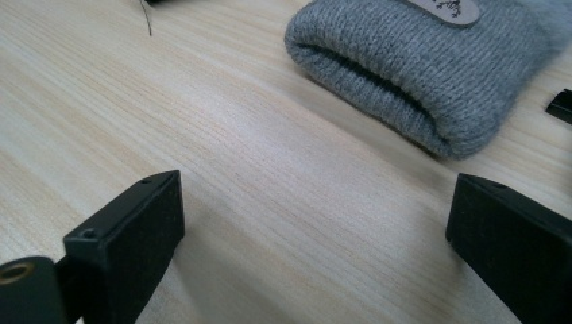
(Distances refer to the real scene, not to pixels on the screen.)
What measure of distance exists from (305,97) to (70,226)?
100 millimetres

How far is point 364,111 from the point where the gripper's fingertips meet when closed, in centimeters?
3.7

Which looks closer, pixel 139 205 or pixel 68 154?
pixel 139 205

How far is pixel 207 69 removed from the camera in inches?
5.31

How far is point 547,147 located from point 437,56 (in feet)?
0.218

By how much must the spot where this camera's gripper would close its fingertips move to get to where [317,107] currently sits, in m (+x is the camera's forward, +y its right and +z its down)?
(0.012, 0.005, -0.030)

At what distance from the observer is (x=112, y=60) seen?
0.138m

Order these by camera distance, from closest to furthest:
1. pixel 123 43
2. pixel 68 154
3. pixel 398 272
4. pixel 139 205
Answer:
pixel 139 205 < pixel 398 272 < pixel 68 154 < pixel 123 43

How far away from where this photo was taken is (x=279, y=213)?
0.103 metres

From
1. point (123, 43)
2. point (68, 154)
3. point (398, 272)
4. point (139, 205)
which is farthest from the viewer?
point (123, 43)

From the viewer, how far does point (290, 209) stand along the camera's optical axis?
0.103m

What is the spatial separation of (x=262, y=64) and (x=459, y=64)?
81 mm

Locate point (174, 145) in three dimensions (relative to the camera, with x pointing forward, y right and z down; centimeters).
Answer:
(11.6, -4.4, -0.7)

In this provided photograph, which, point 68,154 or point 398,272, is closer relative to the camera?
point 398,272

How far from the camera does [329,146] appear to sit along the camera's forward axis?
115 mm

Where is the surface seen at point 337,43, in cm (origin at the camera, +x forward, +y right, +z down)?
(10.1, 1.8, -4.1)

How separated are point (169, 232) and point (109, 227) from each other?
2.1 centimetres

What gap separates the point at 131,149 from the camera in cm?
11.5

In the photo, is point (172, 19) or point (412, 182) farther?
point (172, 19)

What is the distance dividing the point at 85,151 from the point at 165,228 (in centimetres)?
6.6

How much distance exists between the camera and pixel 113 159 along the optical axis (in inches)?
4.44

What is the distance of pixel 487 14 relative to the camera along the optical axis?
0.313ft

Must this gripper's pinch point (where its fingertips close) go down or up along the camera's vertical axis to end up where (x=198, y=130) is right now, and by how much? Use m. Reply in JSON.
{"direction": "up", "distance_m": 0.019}

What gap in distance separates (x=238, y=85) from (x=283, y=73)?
22 mm

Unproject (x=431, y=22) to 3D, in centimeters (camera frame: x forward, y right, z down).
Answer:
(9.2, 4.6, -4.4)

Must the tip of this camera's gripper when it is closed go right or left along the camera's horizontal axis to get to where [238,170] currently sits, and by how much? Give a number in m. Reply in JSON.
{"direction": "left", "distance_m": 0.027}

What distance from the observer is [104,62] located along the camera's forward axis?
0.450 ft
